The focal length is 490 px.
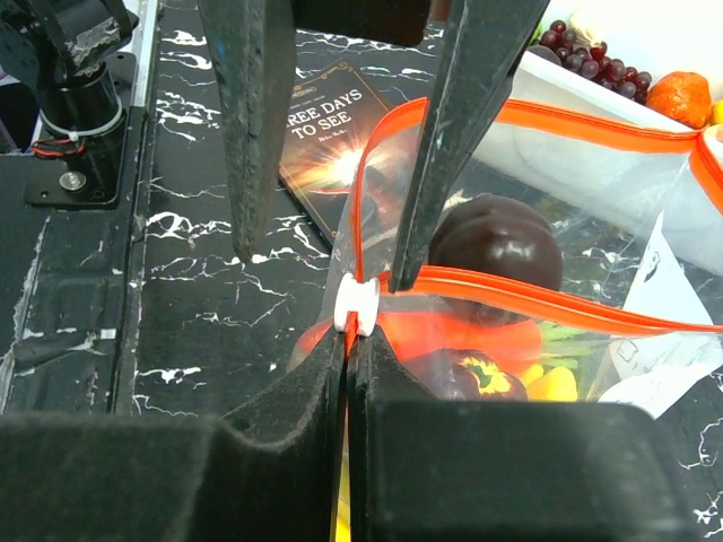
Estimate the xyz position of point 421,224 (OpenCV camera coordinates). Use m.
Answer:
(0.014, -0.011, 0.116)

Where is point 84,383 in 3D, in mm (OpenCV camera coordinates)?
(-193, 78, 345)

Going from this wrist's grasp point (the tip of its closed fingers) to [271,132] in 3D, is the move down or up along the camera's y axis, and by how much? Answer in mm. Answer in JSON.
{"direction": "up", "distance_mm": 53}

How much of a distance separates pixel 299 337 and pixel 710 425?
1.199 ft

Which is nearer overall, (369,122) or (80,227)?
(80,227)

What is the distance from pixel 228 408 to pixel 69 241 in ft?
0.63

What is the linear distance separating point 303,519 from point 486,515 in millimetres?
46

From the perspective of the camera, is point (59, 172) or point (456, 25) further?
point (59, 172)

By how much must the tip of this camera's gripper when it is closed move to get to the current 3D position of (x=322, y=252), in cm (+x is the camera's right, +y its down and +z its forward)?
(-3.1, -3.5, 28.6)

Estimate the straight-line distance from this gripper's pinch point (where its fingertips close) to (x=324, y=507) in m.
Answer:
0.06

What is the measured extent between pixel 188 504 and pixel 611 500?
30mm

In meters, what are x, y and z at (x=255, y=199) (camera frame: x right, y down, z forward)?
(-0.025, -0.017, 0.118)

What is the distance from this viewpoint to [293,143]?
19.01 inches

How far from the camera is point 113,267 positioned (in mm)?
395

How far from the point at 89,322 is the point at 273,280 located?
14.0cm

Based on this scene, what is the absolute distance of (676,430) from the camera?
16.01 inches

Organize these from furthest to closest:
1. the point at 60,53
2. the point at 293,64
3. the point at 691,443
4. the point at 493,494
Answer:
1. the point at 691,443
2. the point at 60,53
3. the point at 293,64
4. the point at 493,494

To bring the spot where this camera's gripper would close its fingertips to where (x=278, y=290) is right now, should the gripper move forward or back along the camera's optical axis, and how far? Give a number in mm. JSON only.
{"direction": "forward", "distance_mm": 259}

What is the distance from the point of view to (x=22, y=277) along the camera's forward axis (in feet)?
1.23

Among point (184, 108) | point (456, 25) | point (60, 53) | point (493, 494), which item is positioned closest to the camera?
point (493, 494)

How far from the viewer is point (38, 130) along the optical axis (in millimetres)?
434

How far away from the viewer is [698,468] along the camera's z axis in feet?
1.28

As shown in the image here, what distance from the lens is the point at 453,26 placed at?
100 mm

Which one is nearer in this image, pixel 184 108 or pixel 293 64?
pixel 293 64

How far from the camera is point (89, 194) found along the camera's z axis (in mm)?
416

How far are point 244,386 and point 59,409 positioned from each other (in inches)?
4.80

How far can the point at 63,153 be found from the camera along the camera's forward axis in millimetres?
429
